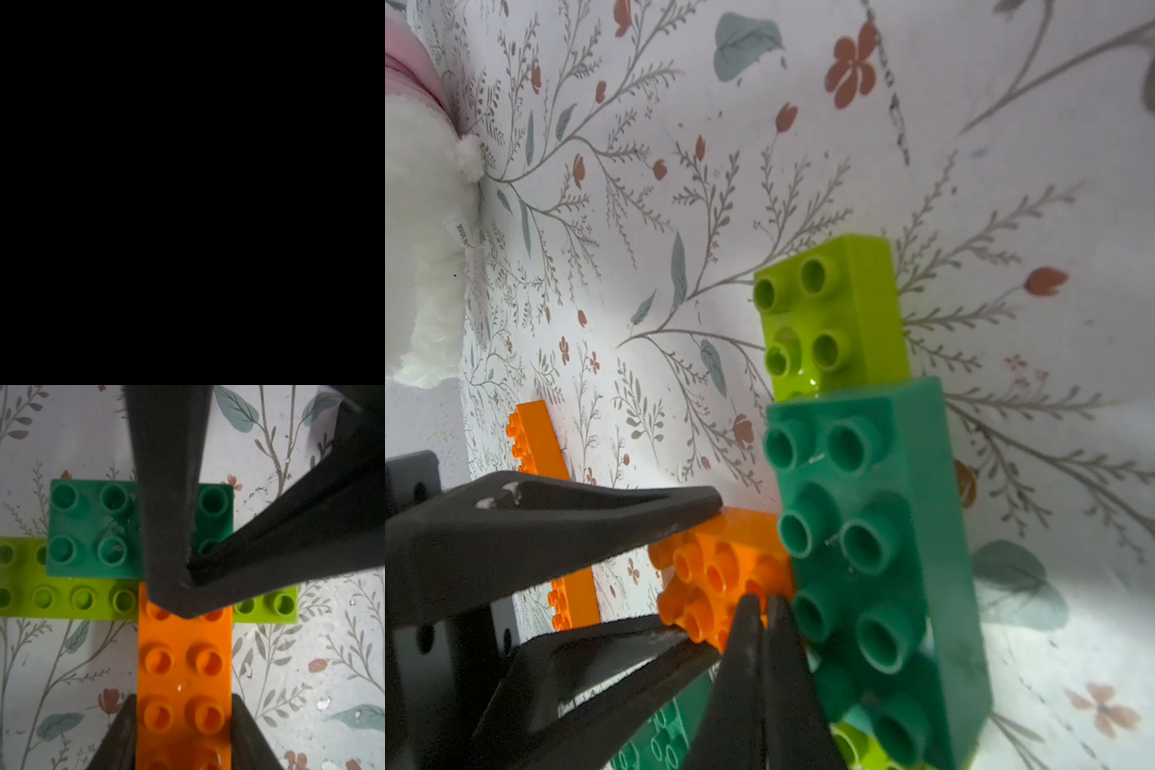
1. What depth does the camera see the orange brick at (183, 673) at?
7.9 cm
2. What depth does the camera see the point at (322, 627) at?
11.9 cm
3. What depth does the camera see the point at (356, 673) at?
11.9 cm
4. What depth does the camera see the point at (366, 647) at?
12.0 cm
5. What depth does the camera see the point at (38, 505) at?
11.3 cm
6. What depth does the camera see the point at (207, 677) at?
7.8 cm
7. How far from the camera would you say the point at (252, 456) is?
11.8 cm
